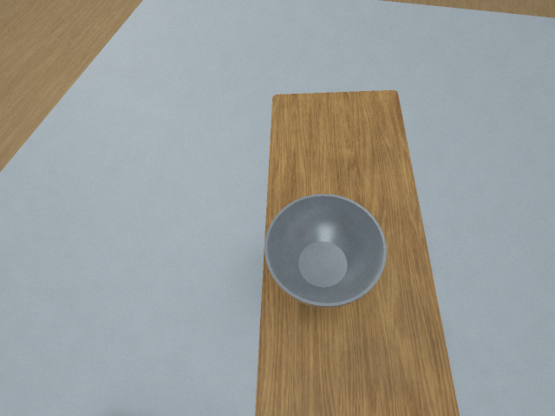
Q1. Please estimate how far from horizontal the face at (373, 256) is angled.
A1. 63°

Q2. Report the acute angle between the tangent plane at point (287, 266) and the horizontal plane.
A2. 45°

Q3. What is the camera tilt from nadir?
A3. 30°

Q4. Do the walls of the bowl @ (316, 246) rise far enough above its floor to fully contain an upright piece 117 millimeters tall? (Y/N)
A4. N

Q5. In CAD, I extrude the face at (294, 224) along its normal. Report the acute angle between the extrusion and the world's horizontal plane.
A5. 33°

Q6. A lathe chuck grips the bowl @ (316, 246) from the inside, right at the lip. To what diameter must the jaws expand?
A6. 132 millimeters

